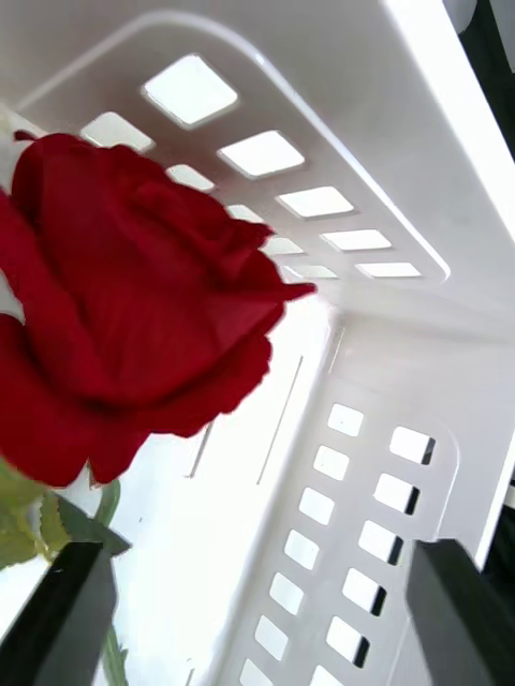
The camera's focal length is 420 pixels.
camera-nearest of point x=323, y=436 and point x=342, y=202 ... Point x=342, y=202
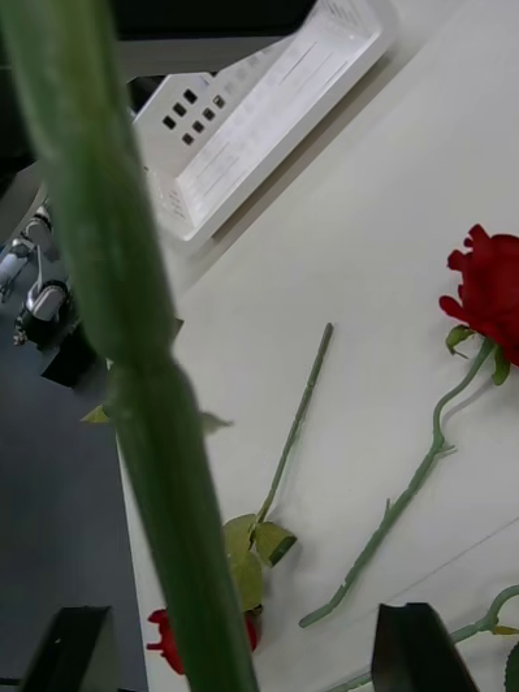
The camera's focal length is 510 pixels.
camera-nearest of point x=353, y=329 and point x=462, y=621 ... Point x=462, y=621
